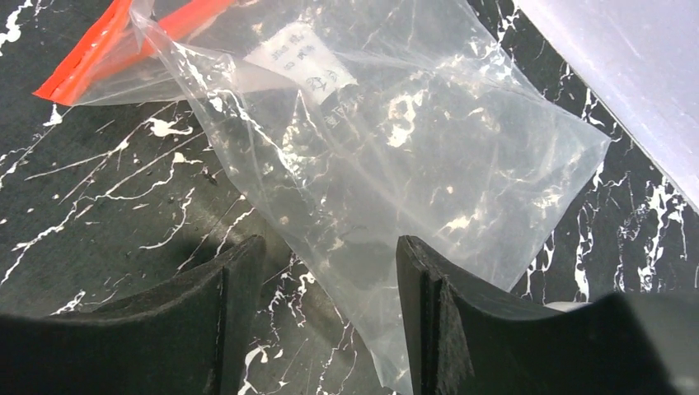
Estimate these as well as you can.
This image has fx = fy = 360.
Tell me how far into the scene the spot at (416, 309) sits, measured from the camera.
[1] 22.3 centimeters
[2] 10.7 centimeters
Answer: [2] 10.7 centimeters
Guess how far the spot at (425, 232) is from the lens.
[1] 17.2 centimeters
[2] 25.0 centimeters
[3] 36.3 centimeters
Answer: [2] 25.0 centimeters
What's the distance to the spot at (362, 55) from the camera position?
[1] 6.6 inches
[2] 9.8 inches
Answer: [2] 9.8 inches
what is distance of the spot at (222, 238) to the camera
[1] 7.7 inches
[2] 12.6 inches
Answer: [1] 7.7 inches
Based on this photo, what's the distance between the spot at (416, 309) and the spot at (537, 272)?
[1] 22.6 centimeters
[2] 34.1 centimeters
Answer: [1] 22.6 centimeters
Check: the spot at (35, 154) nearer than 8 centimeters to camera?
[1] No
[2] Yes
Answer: [1] No
